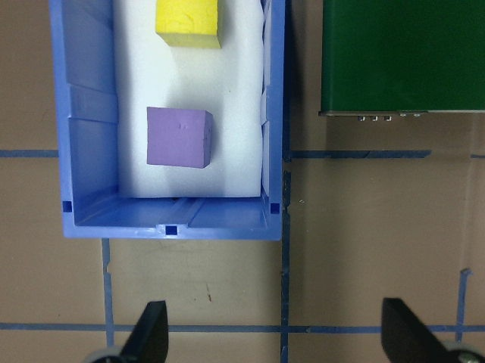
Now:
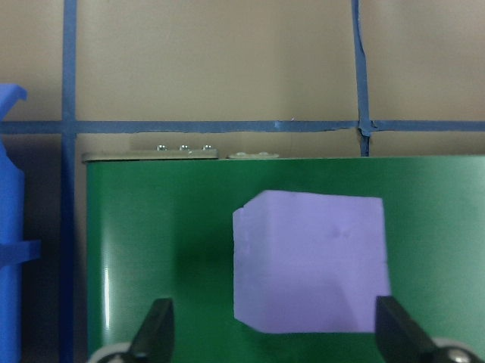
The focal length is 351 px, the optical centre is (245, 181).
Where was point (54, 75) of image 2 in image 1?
out of view
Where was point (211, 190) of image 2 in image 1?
out of view
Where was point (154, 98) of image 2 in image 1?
out of view
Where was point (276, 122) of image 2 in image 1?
out of view
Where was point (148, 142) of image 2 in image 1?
out of view
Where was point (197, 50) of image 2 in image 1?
out of view
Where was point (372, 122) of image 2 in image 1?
out of view
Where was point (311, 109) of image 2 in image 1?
out of view
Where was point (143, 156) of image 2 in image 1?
out of view
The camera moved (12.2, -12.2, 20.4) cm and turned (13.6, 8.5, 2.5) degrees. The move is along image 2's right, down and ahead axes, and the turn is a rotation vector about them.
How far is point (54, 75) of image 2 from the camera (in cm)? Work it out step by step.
Match in image 1: out of view, so can't triangulate
Depth ~ 27.4 cm
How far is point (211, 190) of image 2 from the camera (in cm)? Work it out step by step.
Match in image 1: out of view, so can't triangulate
Depth ~ 21.2 cm
